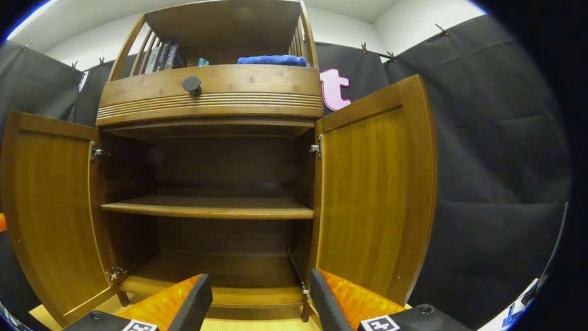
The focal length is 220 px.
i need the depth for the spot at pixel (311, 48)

52.6cm.

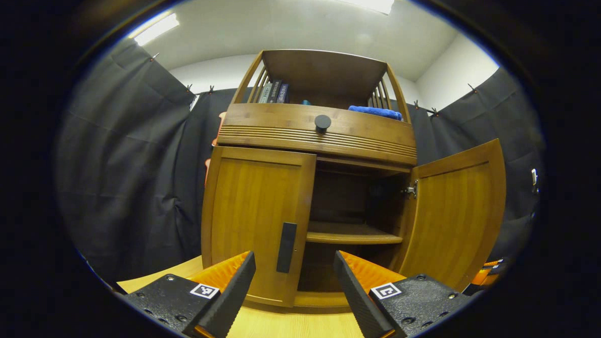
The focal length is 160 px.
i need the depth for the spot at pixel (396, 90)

44.6cm.

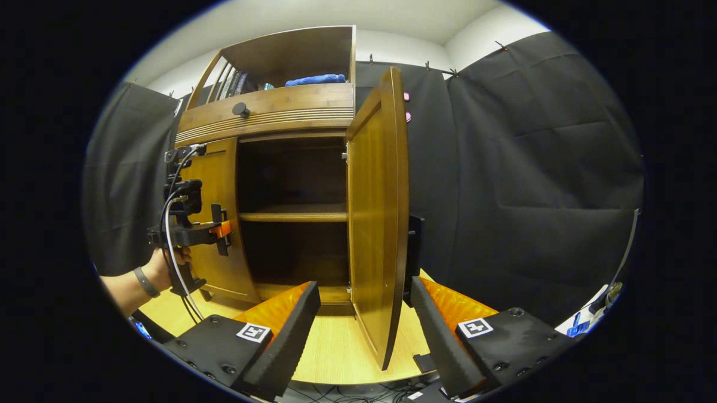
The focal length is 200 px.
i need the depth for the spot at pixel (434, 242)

109.3cm.

